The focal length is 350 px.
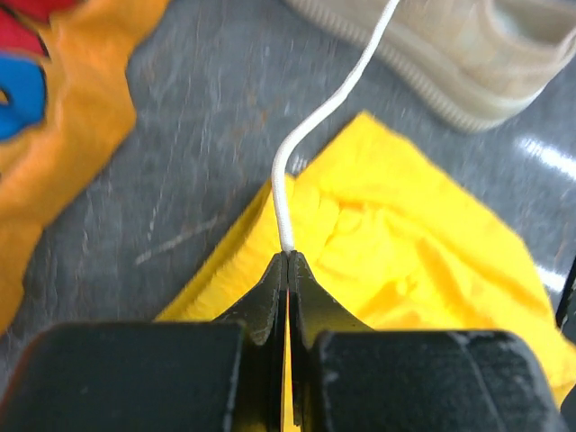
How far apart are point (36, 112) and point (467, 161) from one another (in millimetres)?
292

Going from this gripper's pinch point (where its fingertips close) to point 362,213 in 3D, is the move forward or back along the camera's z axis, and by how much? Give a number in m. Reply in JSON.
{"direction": "forward", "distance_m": 0.086}

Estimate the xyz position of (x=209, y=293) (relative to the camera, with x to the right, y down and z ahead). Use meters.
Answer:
(-0.050, 0.045, 0.208)

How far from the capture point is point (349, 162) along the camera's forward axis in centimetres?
25.3

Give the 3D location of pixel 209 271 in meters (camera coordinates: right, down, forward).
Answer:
(-0.053, 0.034, 0.221)

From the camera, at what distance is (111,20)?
0.675 ft

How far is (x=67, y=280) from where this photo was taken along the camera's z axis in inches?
9.05

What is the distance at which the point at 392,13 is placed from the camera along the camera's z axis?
0.764 feet

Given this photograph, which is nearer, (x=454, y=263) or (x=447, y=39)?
(x=447, y=39)

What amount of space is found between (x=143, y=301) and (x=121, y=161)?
0.10 meters

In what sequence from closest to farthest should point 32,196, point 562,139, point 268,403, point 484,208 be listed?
point 268,403 < point 32,196 < point 484,208 < point 562,139

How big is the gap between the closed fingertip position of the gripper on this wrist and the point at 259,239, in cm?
6.1

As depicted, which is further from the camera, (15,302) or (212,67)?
(212,67)

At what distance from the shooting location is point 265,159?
25.9 centimetres

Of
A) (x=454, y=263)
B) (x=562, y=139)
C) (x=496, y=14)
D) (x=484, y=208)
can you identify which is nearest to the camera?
(x=496, y=14)

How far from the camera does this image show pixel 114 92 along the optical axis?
20.5 cm

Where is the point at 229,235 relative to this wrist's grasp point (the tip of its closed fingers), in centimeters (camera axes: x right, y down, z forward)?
(-4.0, -0.7, 8.1)

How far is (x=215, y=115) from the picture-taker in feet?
0.83

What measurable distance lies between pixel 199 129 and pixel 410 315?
0.642 ft

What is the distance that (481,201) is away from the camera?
0.958ft

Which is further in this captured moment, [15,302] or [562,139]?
[562,139]

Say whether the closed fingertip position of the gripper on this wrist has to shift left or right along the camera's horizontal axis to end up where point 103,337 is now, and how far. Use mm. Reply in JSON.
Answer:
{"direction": "left", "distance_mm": 16}

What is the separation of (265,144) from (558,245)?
0.27m

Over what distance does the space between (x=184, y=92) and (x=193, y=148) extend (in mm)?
40

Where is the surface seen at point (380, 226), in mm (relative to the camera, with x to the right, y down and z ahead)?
(61, 6, 248)

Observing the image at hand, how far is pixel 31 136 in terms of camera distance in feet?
0.52

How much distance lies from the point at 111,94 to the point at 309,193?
12.9cm
